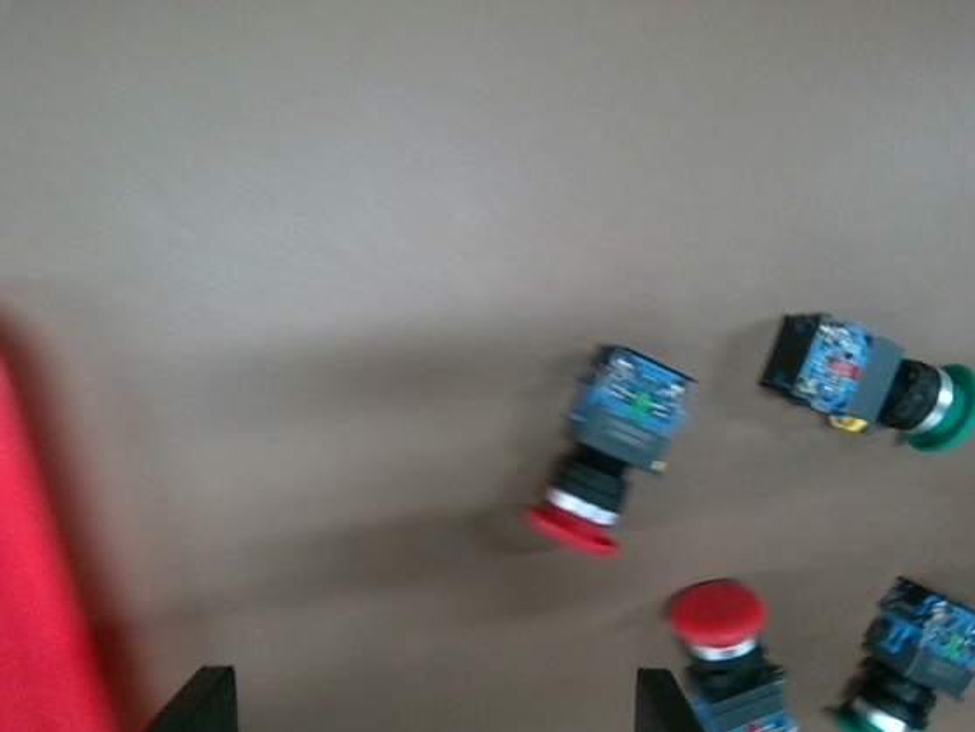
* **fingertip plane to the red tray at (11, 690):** 10.5 centimeters
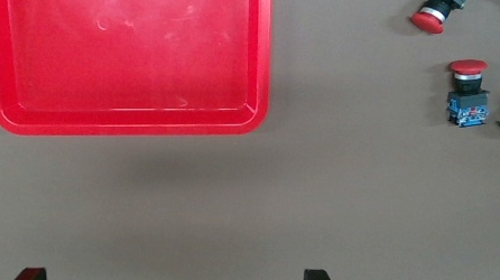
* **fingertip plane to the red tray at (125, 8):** 36.7 centimeters
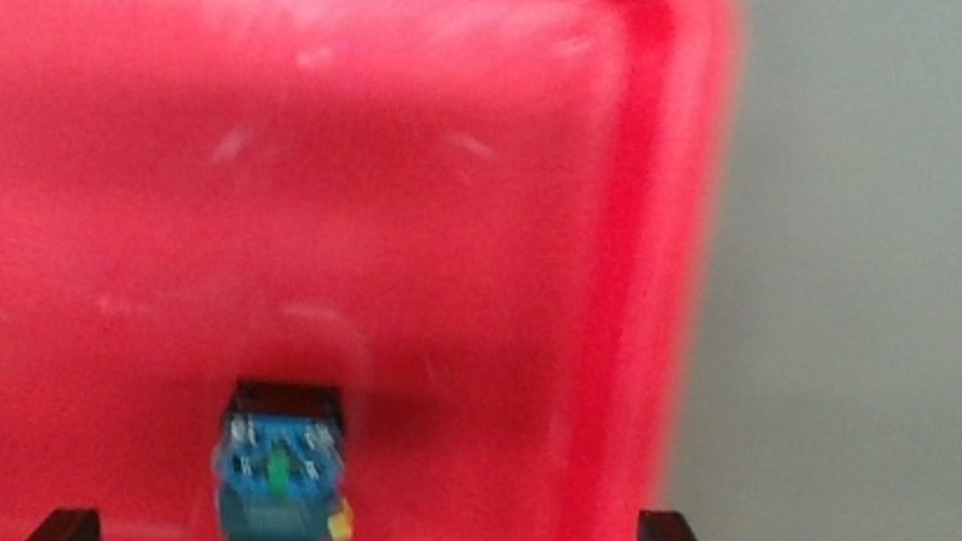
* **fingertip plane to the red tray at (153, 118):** 10.9 centimeters
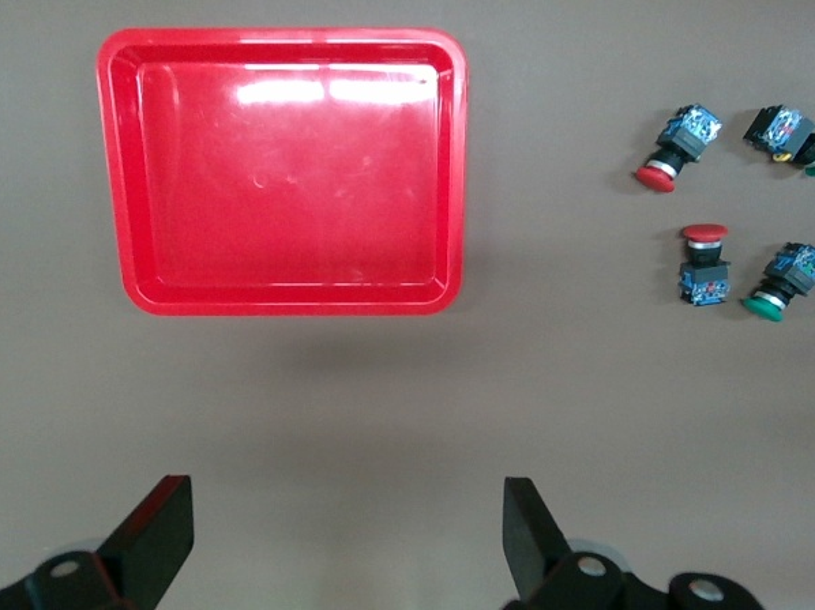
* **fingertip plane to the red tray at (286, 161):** 36.7 centimeters
